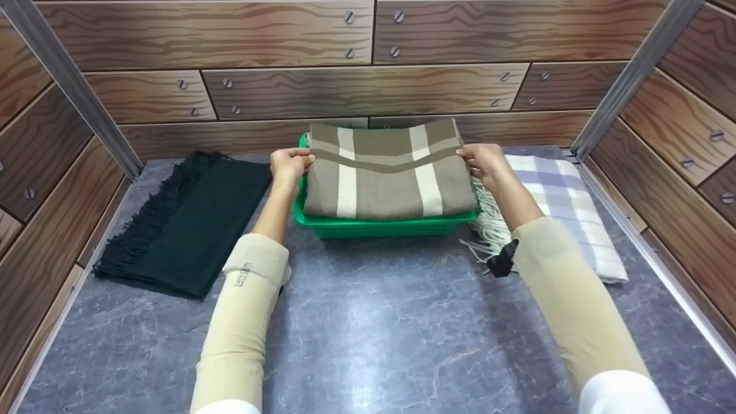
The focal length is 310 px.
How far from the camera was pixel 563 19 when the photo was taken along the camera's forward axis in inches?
24.61

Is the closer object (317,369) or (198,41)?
(317,369)

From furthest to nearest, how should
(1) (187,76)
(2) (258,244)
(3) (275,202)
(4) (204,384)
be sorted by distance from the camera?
(1) (187,76) > (3) (275,202) > (2) (258,244) > (4) (204,384)

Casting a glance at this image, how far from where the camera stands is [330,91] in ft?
2.318

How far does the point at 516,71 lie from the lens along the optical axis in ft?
2.291

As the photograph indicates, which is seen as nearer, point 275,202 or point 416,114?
point 275,202

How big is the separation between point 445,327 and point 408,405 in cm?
13.8

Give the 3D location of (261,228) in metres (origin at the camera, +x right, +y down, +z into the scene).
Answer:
(-0.124, 0.037, 0.410)

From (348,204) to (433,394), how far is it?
32.2cm

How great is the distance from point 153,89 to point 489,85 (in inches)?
29.13

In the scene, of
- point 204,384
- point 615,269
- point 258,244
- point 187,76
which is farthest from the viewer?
point 187,76

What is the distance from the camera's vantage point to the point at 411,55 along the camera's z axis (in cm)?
65.0

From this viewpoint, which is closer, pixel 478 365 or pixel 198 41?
pixel 478 365

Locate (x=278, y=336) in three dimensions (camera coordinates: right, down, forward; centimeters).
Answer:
(-13.1, 22.8, 52.4)

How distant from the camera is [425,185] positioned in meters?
0.549

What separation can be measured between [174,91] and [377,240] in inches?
21.12

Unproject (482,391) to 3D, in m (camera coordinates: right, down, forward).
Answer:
(0.194, 0.293, 0.480)

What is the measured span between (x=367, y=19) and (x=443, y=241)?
0.461 meters

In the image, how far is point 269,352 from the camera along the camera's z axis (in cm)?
51.2

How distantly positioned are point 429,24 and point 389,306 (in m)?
0.542

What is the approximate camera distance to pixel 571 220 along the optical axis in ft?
2.144

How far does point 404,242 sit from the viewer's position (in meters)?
0.649

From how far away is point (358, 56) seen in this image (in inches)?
25.30
